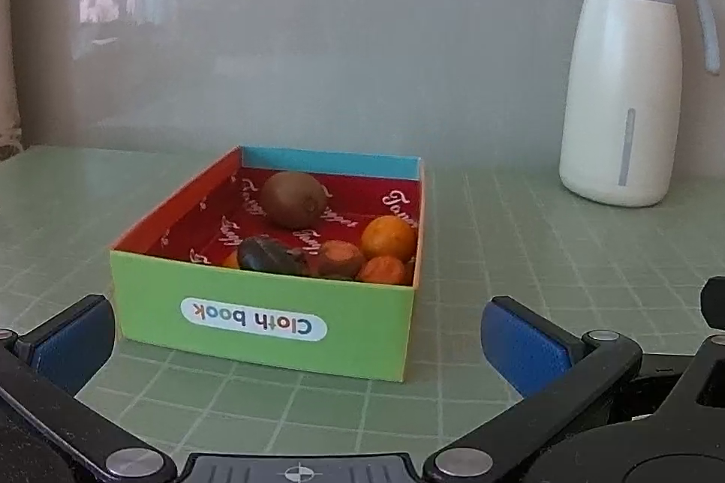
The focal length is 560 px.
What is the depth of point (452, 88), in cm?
63.1
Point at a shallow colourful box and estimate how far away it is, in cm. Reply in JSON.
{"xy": [271, 323], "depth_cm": 27.5}
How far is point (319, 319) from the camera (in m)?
0.268
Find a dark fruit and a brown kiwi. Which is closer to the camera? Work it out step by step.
Dark fruit: pixel (271, 256), depth ≈ 29.5 cm
Brown kiwi: pixel (295, 198), depth ≈ 44.6 cm
Compare the depths: 29.5 < 44.6
Answer: dark fruit
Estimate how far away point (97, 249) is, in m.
0.419
